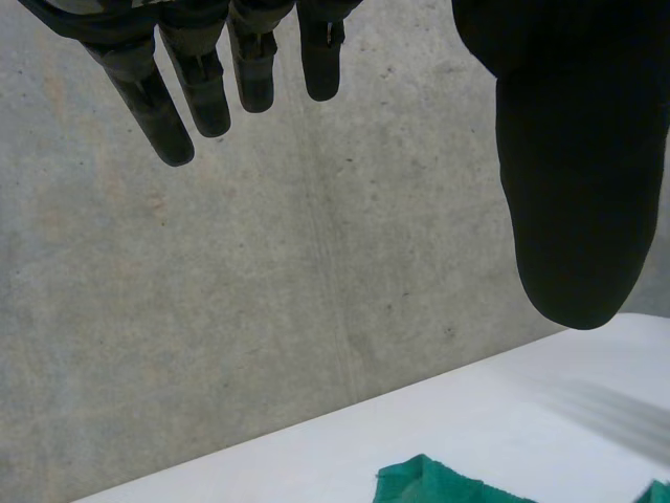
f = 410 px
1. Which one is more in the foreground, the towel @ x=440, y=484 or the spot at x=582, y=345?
the towel @ x=440, y=484
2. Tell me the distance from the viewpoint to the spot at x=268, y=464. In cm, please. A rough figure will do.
about 60 centimeters
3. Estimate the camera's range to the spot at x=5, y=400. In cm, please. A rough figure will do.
about 58 centimeters
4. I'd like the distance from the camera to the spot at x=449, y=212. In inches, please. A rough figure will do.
about 31 inches
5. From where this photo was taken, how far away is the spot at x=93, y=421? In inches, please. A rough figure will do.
about 24 inches
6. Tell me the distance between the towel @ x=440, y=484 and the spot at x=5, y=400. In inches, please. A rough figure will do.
about 24 inches
